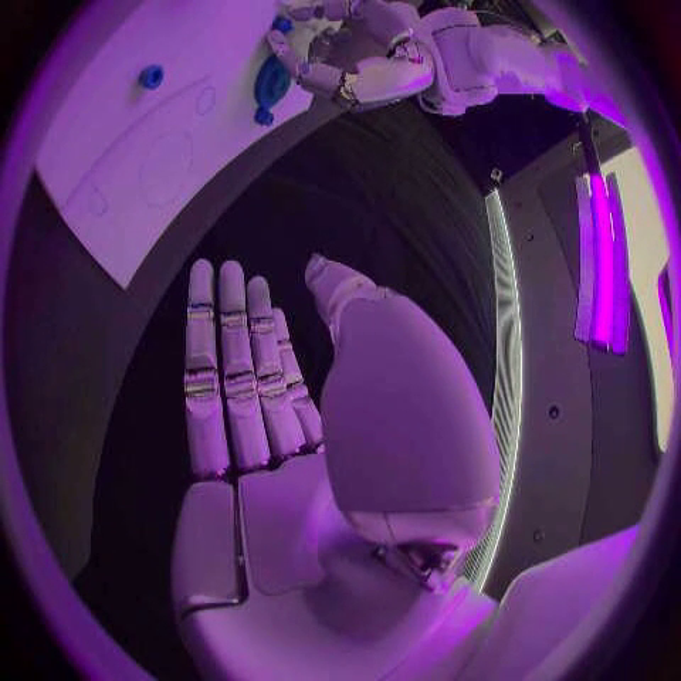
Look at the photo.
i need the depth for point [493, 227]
~1816 mm

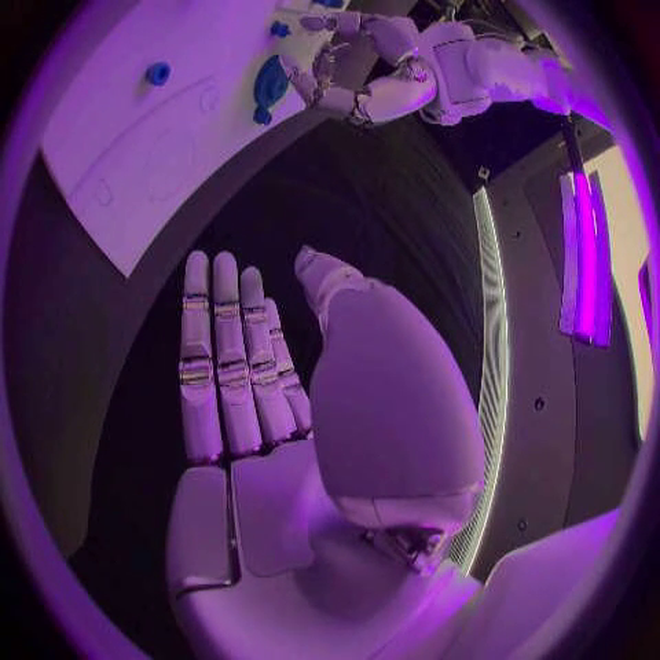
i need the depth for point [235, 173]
~233 mm

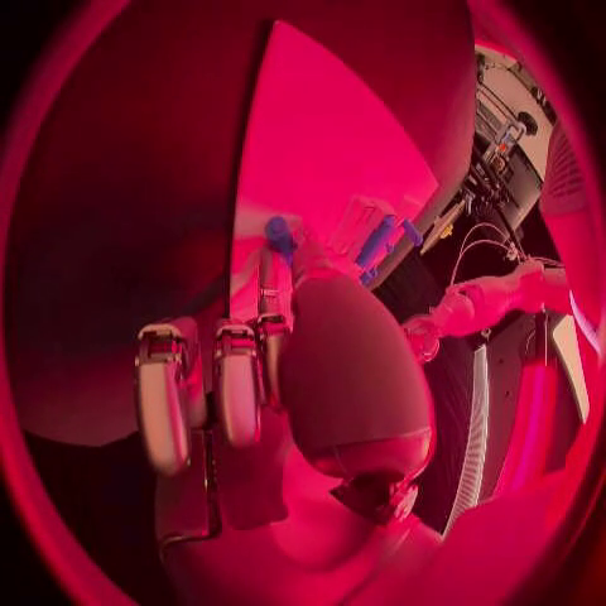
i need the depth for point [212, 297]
~127 mm

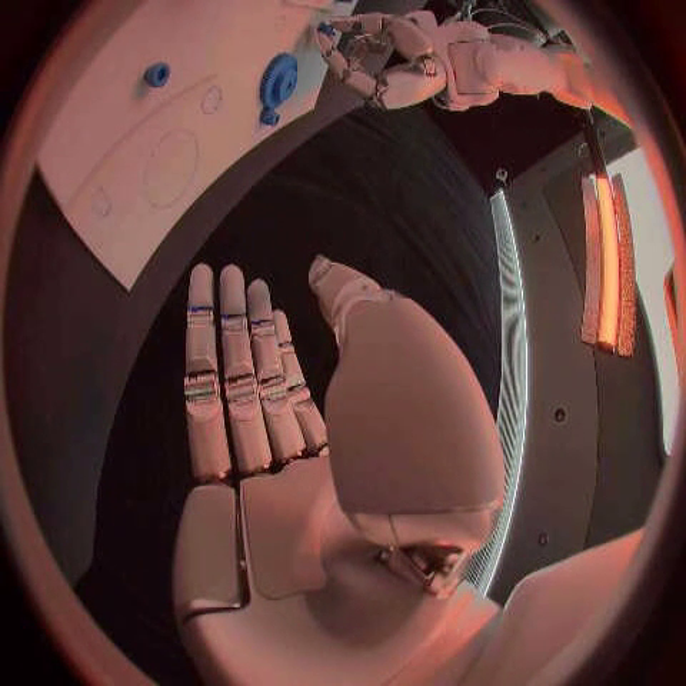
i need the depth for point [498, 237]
~1781 mm

